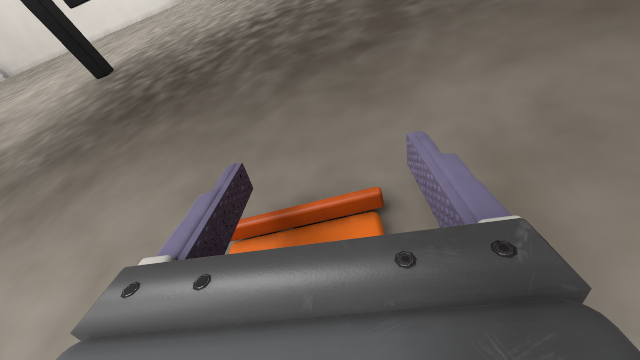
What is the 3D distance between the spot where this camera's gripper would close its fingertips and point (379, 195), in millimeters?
45

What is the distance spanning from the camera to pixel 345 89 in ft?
1.093

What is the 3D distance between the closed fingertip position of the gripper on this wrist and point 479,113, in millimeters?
169

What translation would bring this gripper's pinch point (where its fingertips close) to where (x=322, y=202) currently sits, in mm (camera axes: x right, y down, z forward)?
(-1, 26, 23)

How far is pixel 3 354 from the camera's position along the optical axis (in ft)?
0.691

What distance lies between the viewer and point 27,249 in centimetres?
30.8

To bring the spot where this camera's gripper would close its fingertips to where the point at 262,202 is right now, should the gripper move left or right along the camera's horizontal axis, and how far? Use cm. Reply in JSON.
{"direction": "left", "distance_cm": 5.6}

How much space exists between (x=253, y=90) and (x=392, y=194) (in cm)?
32.6

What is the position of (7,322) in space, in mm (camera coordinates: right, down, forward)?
(-289, 132, 234)

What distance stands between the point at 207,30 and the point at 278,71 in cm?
71.6

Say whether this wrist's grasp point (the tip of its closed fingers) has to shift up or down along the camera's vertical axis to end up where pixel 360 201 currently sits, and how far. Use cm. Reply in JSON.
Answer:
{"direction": "down", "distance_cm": 2.5}

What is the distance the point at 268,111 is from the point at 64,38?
1.009 m

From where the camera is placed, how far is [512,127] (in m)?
0.207

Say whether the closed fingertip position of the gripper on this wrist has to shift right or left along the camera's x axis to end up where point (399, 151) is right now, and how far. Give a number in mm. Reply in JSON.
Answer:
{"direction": "right", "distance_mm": 69}

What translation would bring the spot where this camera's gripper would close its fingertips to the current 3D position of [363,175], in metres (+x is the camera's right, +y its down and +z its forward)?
(0.036, 0.006, 0.069)

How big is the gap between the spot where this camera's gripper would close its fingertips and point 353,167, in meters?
0.085

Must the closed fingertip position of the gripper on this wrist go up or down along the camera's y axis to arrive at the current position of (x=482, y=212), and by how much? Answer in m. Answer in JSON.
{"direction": "down", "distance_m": 0.021}

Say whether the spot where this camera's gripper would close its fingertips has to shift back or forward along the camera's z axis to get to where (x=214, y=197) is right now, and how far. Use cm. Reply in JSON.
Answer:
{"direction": "back", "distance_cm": 2.9}

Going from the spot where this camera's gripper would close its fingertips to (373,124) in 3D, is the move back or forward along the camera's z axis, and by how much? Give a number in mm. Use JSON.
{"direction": "forward", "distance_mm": 113}

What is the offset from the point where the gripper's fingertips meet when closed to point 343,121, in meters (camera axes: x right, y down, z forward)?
(0.024, -0.056, 0.133)
